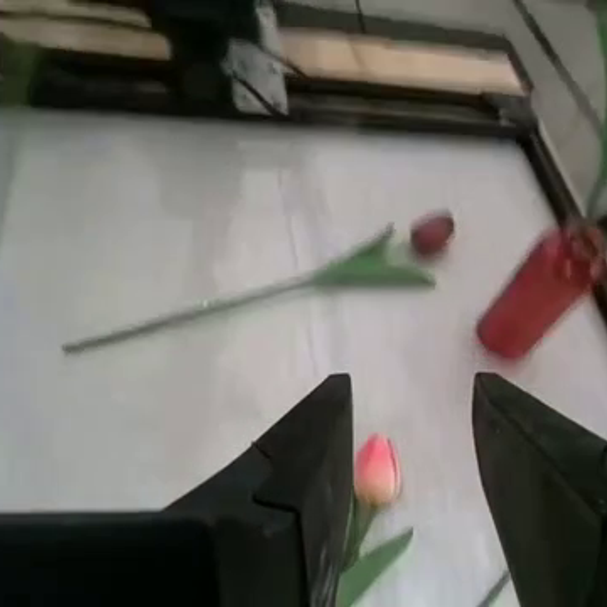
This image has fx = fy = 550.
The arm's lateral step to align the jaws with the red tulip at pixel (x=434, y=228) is 5.5 cm right.
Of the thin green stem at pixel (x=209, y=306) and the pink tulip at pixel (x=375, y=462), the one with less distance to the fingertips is the pink tulip.
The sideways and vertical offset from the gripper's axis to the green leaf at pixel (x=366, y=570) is 0.8 cm left and 20.5 cm down.
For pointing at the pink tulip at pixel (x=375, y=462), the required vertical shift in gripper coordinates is down.
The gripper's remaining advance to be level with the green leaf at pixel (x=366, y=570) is 15.2 cm.
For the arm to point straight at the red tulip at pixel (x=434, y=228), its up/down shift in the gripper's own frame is 5.2 cm down.
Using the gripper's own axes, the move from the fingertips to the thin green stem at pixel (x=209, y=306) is 12.9 cm left, 9.3 cm down and 30.3 cm forward.
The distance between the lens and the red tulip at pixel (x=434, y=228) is 49.4 cm.
